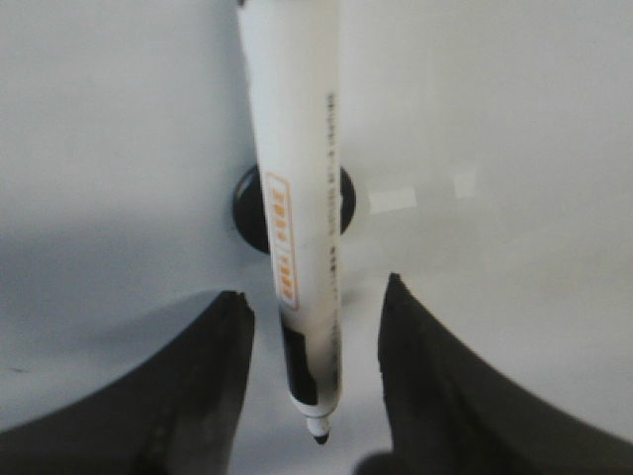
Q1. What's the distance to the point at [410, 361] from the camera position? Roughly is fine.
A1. 10cm

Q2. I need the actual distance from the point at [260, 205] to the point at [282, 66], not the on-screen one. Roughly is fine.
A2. 5cm

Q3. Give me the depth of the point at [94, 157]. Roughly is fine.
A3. 11cm

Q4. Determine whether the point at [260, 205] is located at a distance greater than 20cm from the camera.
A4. No

